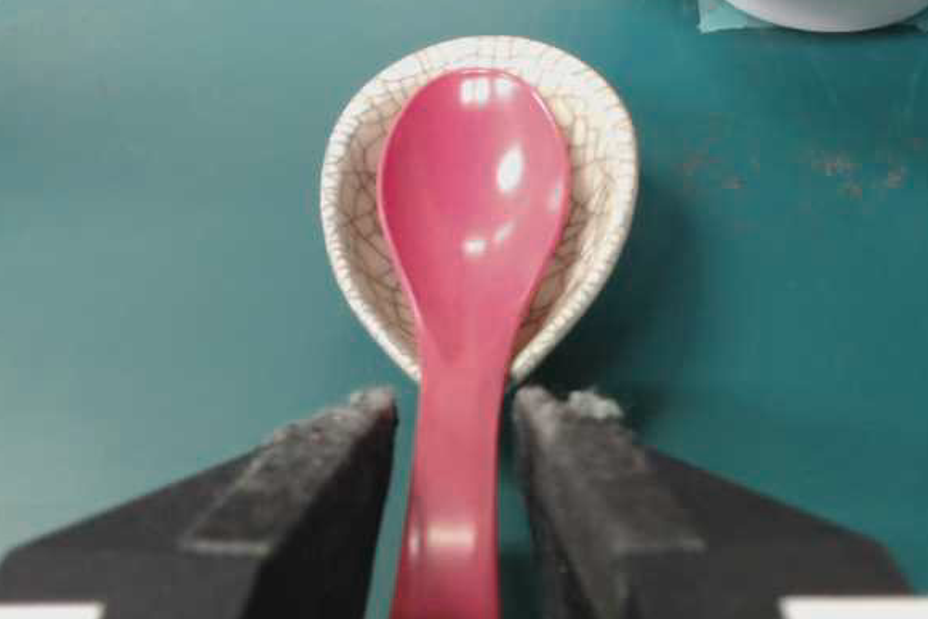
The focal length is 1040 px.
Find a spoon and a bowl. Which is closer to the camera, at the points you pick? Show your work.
Spoon: pixel (472, 168), depth ≈ 20.3 cm
Bowl: pixel (836, 11), depth ≈ 24.3 cm
Comparison: 20.3 < 24.3
Closer: spoon
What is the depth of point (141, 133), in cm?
25.0
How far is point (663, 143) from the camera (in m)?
0.237
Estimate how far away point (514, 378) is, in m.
0.184
